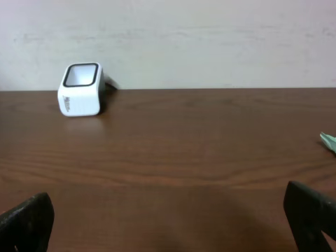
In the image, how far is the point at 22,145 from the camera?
417mm

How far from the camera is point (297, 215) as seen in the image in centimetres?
8.5

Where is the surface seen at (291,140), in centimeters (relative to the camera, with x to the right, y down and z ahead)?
(21.9, 2.7, 40.6)

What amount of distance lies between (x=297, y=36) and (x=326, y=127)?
0.235 metres

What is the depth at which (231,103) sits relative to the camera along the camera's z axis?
0.534 meters

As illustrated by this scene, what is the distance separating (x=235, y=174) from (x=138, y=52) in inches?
15.32

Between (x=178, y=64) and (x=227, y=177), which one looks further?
(x=178, y=64)

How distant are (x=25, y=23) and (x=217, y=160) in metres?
0.565

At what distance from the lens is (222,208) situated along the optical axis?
28.8 cm

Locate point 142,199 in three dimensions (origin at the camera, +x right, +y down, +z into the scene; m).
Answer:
(-0.034, 0.099, 0.303)

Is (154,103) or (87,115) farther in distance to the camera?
(154,103)

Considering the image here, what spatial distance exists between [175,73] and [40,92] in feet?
1.255

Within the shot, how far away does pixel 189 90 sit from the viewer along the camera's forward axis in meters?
0.615

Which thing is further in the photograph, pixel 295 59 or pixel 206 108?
pixel 295 59

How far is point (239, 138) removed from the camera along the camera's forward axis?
417 mm

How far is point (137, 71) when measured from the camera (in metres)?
0.600

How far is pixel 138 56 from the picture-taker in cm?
58.0
